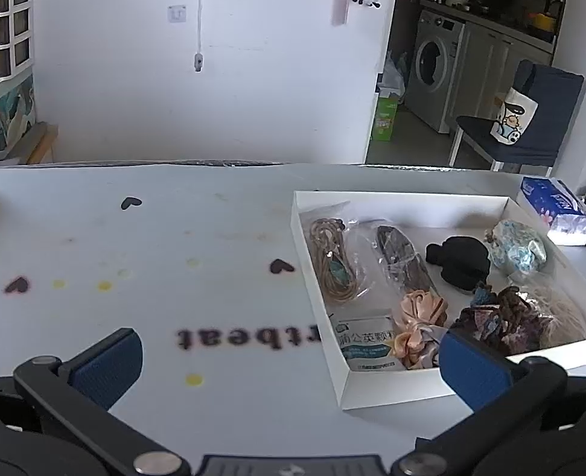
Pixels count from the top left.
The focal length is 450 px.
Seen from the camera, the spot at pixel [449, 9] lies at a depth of 2714 mm.
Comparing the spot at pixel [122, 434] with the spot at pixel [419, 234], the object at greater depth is the spot at pixel [419, 234].
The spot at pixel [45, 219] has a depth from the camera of 523 mm.
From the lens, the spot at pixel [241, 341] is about 408 mm away.
